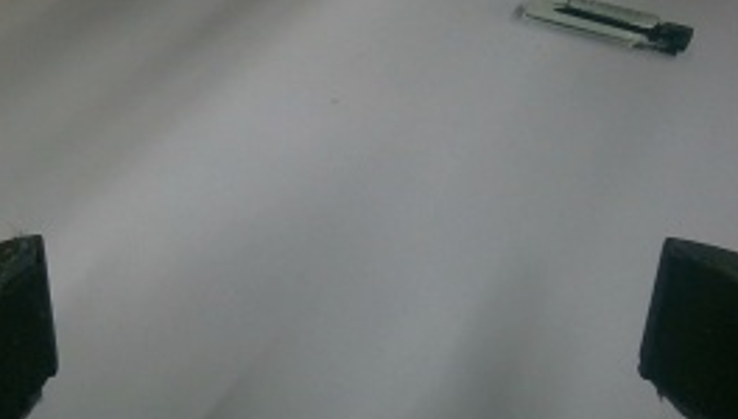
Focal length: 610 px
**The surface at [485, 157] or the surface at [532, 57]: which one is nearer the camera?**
The surface at [485, 157].

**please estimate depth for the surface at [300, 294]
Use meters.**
About 0.146 metres.

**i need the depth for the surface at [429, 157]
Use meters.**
About 0.177 metres.

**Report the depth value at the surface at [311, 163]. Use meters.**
About 0.171 metres.

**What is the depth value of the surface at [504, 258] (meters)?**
About 0.159 metres.

